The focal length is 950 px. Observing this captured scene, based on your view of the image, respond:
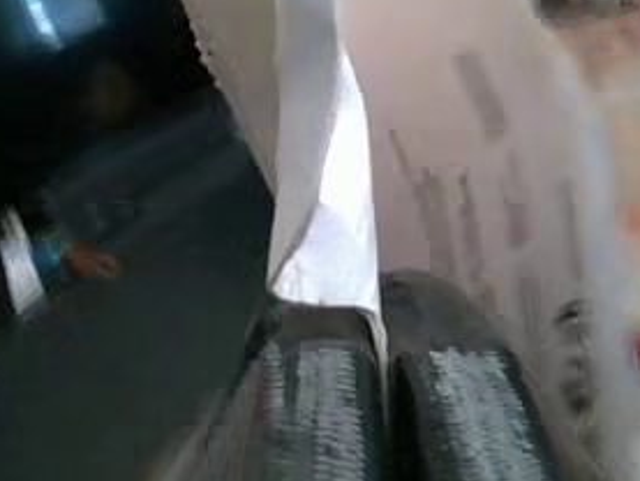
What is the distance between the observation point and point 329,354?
0.070 meters

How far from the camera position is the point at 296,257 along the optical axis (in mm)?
82

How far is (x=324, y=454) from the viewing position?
60 mm

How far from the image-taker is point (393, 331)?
0.252 feet

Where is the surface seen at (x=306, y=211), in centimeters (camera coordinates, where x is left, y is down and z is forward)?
(0.1, -0.3, 8.7)

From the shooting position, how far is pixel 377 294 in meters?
0.082

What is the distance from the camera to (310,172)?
9.1cm

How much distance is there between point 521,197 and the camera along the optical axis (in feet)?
0.388

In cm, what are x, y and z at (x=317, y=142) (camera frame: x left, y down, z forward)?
(0.0, -1.0, 9.4)

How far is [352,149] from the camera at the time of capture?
93mm

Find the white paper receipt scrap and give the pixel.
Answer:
(403, 79)
